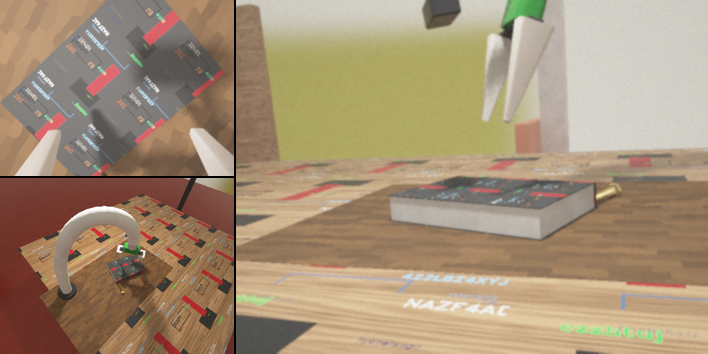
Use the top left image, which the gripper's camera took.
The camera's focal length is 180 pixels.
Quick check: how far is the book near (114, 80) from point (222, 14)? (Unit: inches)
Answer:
5.6
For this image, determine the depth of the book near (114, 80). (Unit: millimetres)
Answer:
180
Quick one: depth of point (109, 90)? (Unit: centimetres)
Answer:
18.2
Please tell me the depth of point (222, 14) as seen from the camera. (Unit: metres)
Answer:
0.200
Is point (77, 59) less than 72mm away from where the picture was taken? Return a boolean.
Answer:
false
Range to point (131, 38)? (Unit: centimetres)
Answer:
17.2
